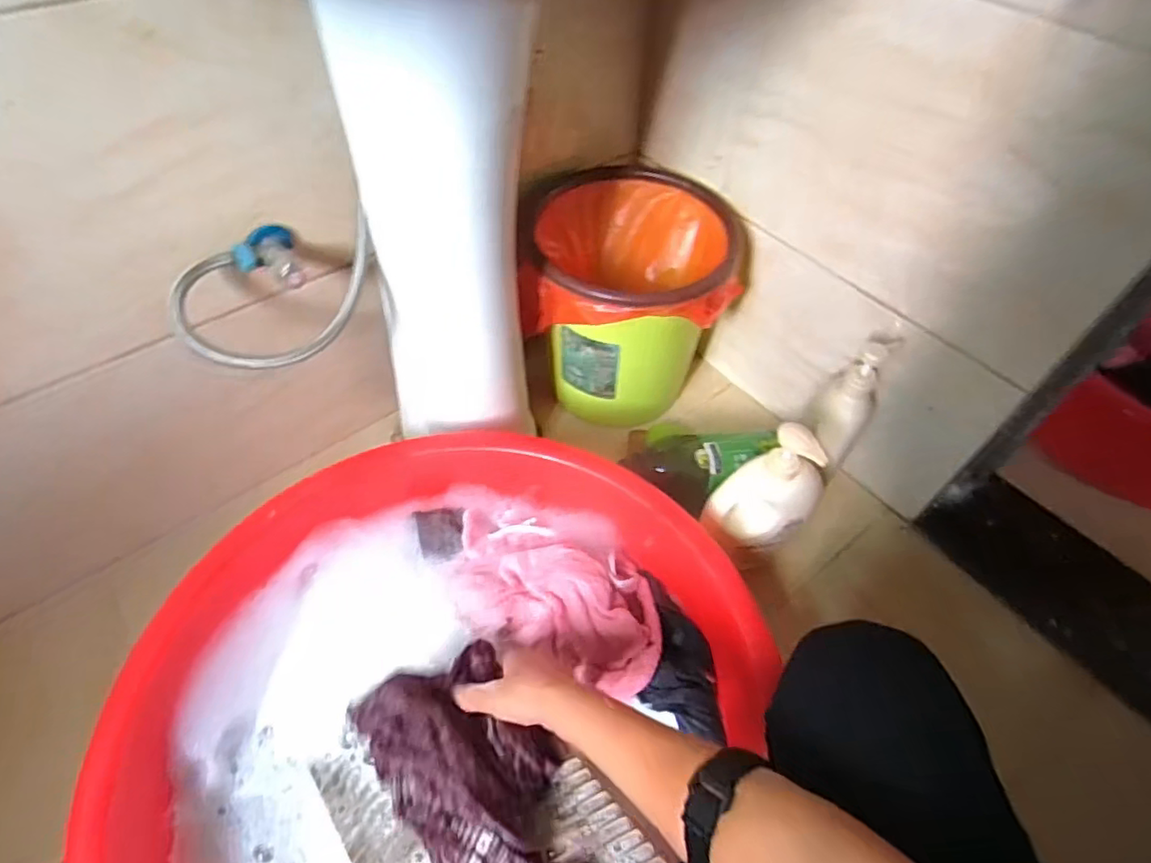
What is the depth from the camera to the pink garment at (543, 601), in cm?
67.3
